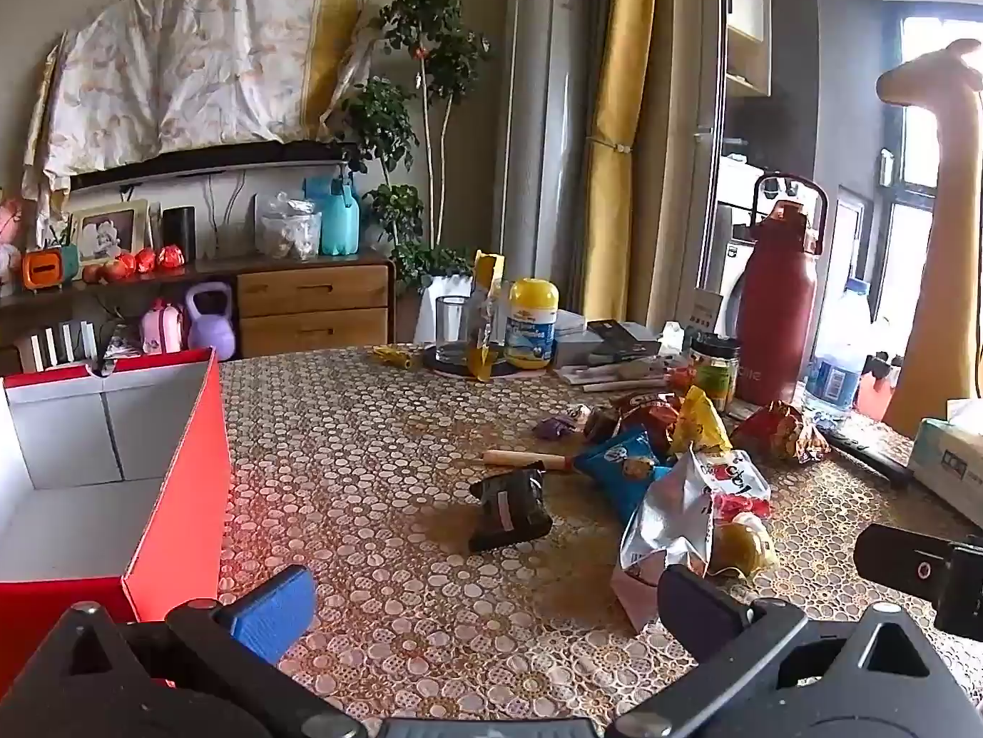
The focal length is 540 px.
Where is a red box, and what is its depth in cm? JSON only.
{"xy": [70, 483], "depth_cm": 34.4}
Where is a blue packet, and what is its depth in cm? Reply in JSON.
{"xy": [625, 464], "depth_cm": 38.9}
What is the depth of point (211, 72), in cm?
126.4
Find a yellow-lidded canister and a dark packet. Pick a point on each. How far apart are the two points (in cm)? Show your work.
Yellow-lidded canister: pixel (534, 300), depth ≈ 62.6 cm
Dark packet: pixel (514, 515), depth ≈ 33.7 cm
Difference in the image plane ≈ 21.9 cm
Depth difference = 62.6 - 33.7 = 28.9 cm
Total distance = √(difference in the image plane² + depth difference²) = √(21.9² + 28.9²) = 36.3 cm
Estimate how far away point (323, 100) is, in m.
1.493
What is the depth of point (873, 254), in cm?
208.2
